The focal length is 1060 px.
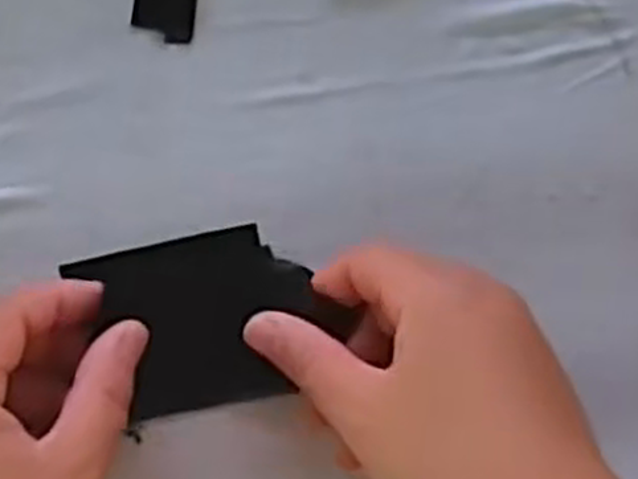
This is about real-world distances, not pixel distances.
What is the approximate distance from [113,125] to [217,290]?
69 millimetres

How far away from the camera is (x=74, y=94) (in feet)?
1.198

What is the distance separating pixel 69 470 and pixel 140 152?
11.5 centimetres

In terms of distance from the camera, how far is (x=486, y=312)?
0.316 m

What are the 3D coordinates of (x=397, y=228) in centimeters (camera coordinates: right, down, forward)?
(2.8, -0.4, 38.1)

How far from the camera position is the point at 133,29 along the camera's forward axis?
1.190 ft

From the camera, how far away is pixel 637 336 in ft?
1.293

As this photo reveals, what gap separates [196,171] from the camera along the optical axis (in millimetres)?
373

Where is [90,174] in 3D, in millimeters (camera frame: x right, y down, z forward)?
(-80, -23, 367)

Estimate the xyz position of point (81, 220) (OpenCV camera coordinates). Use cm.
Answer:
(-8.4, -0.7, 36.8)

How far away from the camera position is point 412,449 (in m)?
0.304

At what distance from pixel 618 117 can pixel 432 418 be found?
15.0cm

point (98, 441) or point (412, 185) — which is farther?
point (412, 185)

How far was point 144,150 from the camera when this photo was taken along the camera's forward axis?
36.9 cm

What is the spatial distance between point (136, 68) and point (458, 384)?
0.514 ft

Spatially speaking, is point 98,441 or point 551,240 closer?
point 98,441

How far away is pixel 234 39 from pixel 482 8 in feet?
0.293

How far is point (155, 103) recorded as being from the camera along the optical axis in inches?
14.48

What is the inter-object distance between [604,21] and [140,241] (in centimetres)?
18.6

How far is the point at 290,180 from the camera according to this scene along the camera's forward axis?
376 millimetres
